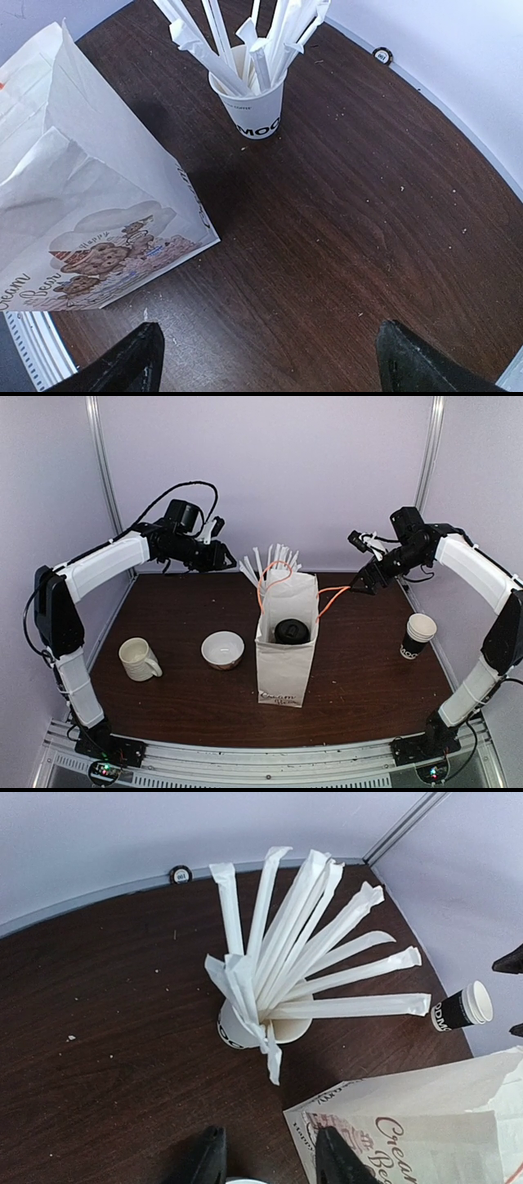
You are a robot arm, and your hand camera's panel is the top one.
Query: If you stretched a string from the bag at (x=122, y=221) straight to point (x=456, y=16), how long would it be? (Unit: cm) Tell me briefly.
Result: Best guess: 46.3cm.
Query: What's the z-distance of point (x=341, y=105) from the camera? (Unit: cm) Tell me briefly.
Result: It's about 39.1cm away.
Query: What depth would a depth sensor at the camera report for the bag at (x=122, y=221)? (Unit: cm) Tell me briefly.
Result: 17.3cm, roughly.
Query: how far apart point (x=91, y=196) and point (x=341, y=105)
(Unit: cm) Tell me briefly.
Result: Somewhere around 35.8cm.
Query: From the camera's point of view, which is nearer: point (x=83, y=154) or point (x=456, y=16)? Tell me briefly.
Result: It looks like point (x=83, y=154) is nearer.
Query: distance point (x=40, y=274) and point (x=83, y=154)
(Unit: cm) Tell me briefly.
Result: It comes to 13.5cm.
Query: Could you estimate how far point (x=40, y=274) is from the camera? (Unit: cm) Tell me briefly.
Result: I'd estimate 16.1cm.
